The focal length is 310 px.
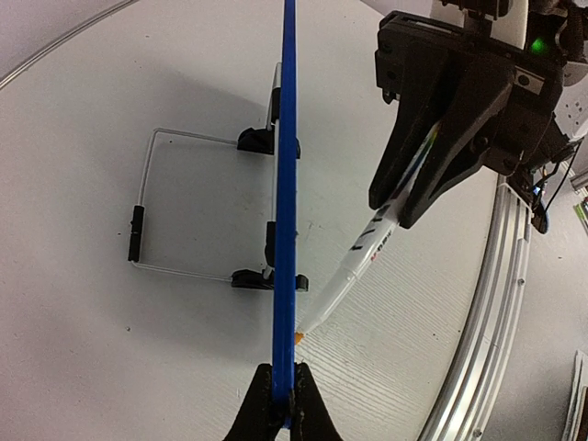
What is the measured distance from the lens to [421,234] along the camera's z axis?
1.256 feet

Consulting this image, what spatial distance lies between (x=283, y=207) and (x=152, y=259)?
23.3 centimetres

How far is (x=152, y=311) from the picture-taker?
263mm

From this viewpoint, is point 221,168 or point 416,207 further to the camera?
point 221,168

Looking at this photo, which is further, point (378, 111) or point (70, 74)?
point (378, 111)

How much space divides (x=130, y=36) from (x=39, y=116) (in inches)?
7.25

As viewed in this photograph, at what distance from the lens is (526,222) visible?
1.502 feet

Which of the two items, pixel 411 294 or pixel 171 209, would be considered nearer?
pixel 171 209

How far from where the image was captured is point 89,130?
0.31 metres

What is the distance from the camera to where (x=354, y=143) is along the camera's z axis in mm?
407

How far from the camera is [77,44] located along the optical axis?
352 millimetres

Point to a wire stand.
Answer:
[145,216]

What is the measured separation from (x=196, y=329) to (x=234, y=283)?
0.189 feet

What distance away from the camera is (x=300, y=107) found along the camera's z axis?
0.41 m

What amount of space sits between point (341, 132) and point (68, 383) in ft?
1.42

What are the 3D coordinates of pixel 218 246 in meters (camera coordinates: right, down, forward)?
(-0.068, 0.032, 0.306)

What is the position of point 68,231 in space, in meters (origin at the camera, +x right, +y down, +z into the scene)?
(-0.221, 0.017, 0.265)

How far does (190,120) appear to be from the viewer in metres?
0.35
